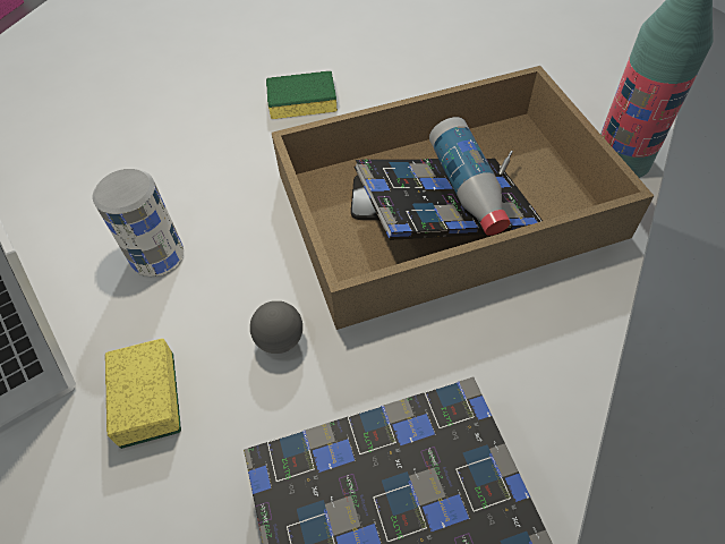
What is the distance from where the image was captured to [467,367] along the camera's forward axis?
62.9 centimetres

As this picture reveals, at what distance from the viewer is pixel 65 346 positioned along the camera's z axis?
26.03 inches

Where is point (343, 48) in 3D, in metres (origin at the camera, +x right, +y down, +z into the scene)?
(-0.031, -0.370, 0.976)

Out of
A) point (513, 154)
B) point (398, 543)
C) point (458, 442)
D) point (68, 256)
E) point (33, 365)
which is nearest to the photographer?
point (398, 543)

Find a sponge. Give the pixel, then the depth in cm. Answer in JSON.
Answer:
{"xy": [141, 393], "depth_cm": 58.5}

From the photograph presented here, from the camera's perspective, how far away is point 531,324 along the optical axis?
657 mm

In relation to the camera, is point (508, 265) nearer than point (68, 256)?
Yes

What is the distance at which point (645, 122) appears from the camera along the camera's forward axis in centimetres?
70.7

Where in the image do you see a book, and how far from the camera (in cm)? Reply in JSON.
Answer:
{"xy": [432, 200], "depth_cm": 69.5}

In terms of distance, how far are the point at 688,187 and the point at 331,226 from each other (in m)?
1.684

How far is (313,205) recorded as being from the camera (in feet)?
2.522

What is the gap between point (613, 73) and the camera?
91.4 cm

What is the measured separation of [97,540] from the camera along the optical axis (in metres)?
0.540

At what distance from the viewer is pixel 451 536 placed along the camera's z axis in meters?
0.473

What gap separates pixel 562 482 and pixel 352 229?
0.372 meters

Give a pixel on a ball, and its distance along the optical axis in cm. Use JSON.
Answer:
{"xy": [275, 326], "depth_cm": 60.5}

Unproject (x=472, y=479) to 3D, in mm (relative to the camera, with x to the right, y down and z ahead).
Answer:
(93, 175, 498)

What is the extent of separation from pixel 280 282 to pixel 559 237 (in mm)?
325

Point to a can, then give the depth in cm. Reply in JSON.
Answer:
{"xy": [138, 221], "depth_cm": 63.3}

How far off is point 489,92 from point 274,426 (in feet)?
1.709

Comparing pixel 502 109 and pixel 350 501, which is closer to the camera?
pixel 350 501
